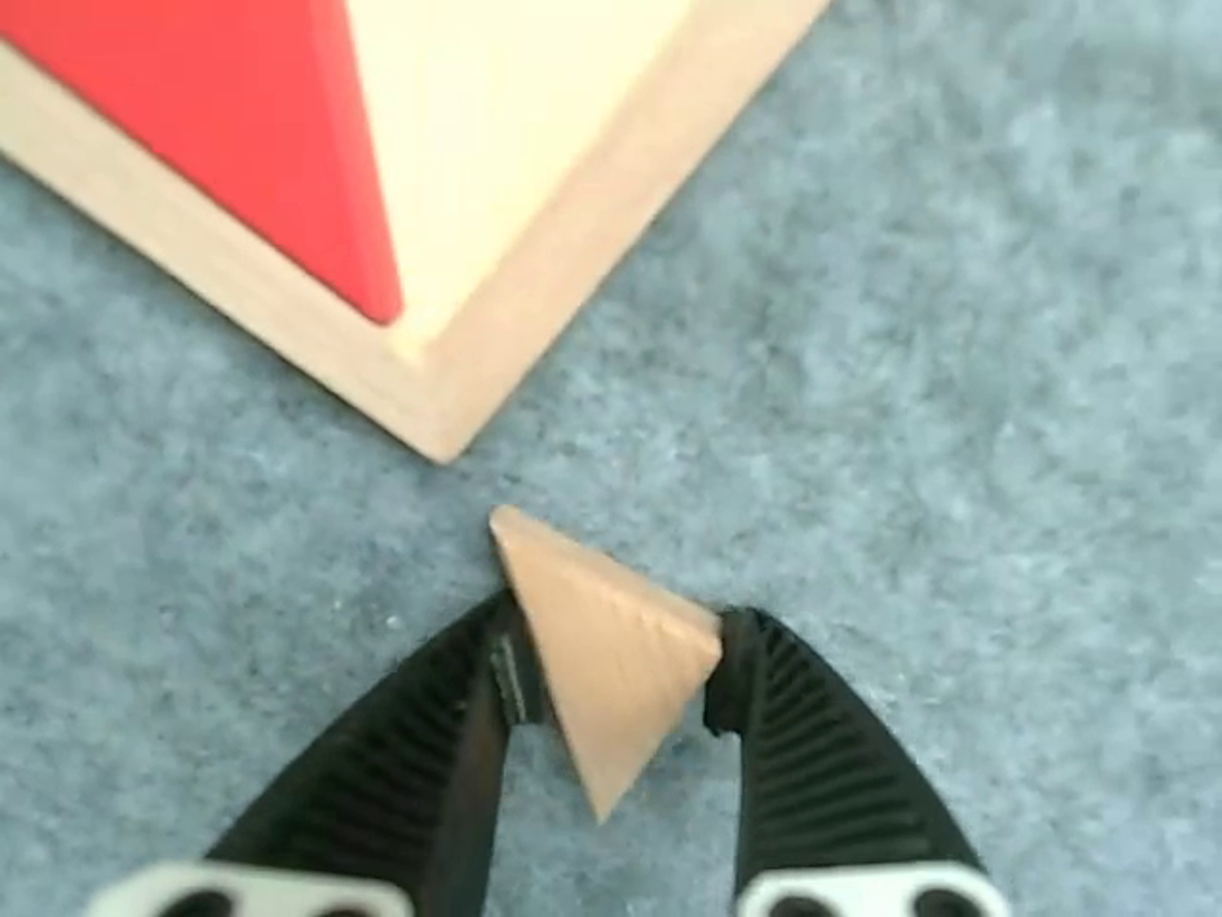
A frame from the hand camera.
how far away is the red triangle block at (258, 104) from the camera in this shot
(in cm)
8.6 centimetres
